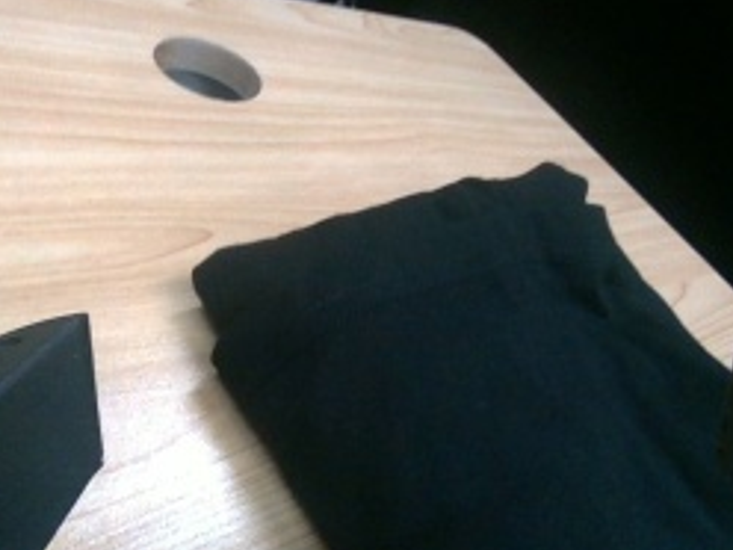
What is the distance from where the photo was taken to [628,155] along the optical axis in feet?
3.55

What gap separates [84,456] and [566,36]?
1.22m

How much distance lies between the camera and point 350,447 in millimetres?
147

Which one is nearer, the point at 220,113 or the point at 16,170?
the point at 16,170

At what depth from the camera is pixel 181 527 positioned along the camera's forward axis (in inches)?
5.73

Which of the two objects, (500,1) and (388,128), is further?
(500,1)

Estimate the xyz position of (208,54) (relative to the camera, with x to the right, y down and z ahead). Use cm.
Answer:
(-7.4, -10.3, 29.6)

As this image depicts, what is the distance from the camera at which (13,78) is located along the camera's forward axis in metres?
0.23

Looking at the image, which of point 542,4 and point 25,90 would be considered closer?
point 25,90

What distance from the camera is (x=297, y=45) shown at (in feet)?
1.12

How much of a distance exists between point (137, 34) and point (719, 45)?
954mm

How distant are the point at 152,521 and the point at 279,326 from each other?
0.179ft

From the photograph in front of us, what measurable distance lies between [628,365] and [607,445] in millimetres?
39

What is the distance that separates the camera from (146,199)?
214 millimetres

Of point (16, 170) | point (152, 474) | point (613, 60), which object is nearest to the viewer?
point (152, 474)

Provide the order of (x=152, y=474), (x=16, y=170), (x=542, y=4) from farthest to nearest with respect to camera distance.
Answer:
(x=542, y=4) → (x=16, y=170) → (x=152, y=474)

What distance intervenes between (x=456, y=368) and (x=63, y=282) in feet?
0.37

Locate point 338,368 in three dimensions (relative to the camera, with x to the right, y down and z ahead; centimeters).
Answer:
(-0.7, 2.3, 15.4)

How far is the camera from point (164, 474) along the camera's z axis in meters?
0.15

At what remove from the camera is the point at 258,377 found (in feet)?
0.53

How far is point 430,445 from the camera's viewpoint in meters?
0.15

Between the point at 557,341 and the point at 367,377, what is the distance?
7.3cm

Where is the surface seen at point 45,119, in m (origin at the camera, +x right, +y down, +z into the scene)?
(-0.112, -0.054, 0.219)
